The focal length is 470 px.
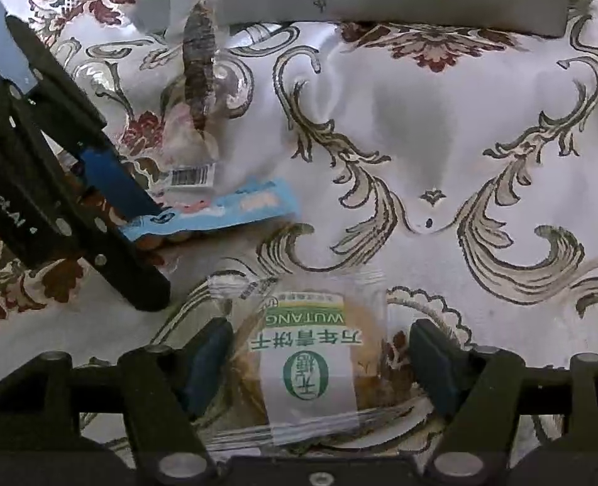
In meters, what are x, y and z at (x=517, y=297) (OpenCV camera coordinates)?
(0.082, 0.021, 0.164)

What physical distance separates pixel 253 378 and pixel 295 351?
0.013 m

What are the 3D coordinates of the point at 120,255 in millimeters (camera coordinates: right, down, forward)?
(-64, 5, 161)

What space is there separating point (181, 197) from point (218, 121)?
0.050 metres

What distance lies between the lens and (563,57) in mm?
241

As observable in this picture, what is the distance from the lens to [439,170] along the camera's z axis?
23.1 cm

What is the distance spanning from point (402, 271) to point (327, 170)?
8.7 cm

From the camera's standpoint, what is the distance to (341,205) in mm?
228

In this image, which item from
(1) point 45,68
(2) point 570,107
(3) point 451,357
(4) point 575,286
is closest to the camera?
(3) point 451,357

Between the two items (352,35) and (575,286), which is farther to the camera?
(352,35)

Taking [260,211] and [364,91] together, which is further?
[364,91]

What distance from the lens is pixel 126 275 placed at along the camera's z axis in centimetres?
16.6

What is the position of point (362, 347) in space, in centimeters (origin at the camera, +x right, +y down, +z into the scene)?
(1.6, 2.7, 12.1)

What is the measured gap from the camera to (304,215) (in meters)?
0.225

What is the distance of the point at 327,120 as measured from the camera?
0.257m

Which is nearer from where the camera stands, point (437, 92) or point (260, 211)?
point (260, 211)

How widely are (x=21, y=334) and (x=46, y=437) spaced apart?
14.0cm

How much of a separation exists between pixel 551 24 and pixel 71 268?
1.066 ft

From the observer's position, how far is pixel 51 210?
0.129m

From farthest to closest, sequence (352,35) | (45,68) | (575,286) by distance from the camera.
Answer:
(352,35)
(45,68)
(575,286)

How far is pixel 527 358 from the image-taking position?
13.8 centimetres

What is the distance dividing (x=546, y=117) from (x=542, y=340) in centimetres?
14.2

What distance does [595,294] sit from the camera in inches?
5.77
